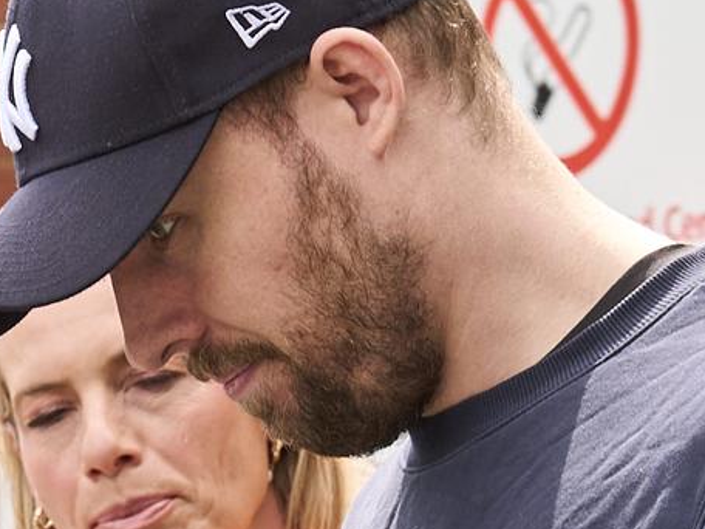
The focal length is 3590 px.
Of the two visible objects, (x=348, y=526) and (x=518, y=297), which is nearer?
(x=518, y=297)

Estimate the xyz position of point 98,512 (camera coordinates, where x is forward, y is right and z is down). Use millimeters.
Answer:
(4373, -309, 302)

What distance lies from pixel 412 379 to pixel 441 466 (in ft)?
0.23

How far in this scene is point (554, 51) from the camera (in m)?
4.63

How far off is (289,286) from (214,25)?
0.66ft

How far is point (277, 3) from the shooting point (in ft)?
8.67

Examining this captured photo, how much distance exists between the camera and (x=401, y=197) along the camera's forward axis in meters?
2.63

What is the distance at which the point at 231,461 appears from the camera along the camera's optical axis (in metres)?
4.34

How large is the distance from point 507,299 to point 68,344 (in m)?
1.89

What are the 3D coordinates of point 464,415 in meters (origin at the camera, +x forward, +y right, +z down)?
(2.63, 0.08, 0.11)

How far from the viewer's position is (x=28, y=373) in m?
4.52

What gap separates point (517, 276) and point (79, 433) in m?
1.88

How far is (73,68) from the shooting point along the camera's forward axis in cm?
269

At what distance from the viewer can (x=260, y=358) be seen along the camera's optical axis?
2719 mm

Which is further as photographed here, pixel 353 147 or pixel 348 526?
pixel 348 526

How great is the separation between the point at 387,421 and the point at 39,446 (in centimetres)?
185

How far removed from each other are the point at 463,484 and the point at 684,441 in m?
0.31

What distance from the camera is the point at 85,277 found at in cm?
264

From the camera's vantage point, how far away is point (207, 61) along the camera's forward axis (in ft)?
8.71

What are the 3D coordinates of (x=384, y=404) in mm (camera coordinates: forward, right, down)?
(2688, 24, 105)
